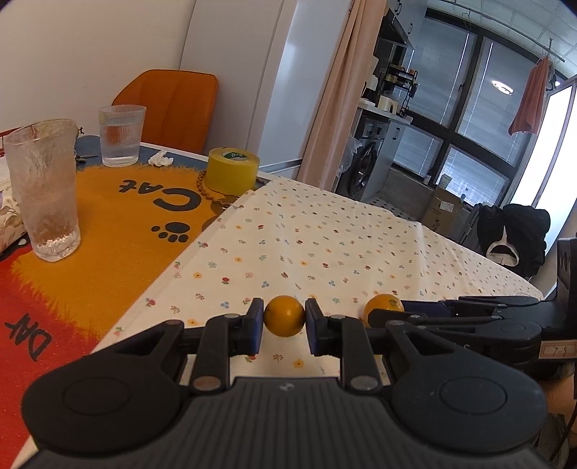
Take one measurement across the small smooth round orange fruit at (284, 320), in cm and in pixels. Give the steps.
True span ~ 2.2 cm
Edge pixels: (284, 295), (284, 337)
Span in pixels = 337 - 295 = 42 px
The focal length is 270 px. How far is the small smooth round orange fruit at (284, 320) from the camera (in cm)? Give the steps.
Depth = focal length * true span / span in pixels = 270 * 2.2 / 42 = 14.1 cm
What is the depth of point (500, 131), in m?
1.84
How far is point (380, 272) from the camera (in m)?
0.32
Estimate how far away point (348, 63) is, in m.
0.94
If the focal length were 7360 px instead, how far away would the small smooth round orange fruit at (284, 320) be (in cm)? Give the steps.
Depth = focal length * true span / span in pixels = 7360 * 2.2 / 42 = 385.5 cm
